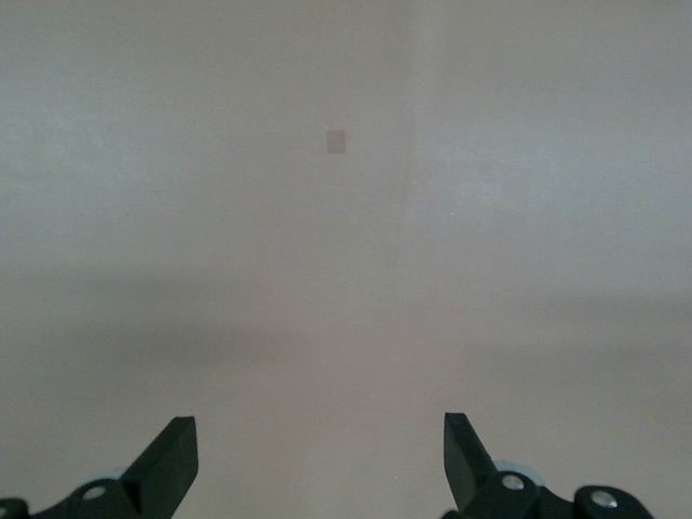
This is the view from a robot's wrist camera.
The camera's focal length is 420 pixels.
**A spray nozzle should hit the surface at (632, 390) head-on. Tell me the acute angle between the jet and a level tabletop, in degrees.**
90°

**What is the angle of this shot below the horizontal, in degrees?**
82°

